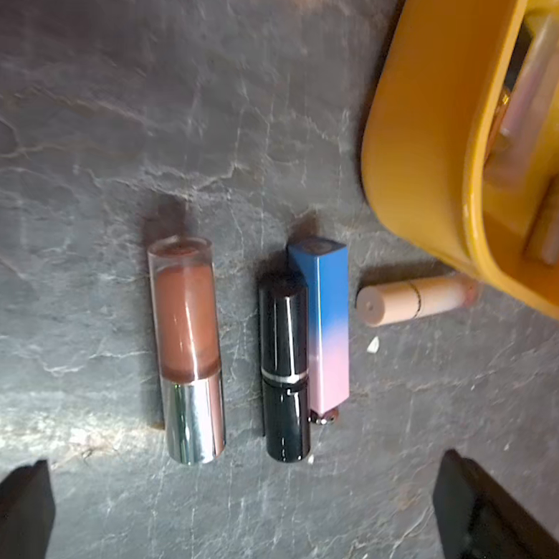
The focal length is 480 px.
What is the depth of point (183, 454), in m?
0.174
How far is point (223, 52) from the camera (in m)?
0.178
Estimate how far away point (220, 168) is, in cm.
18.5
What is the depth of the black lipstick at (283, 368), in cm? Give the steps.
Actual span ≈ 7.9 cm
Opposite edges: (280, 269), (286, 462)
Span in pixels = √((286 − 280)² + (462 − 269)²) = 193 px
Distance = focal length × actual span / span in pixels = 480 × 7.9 / 193 = 19.6 cm
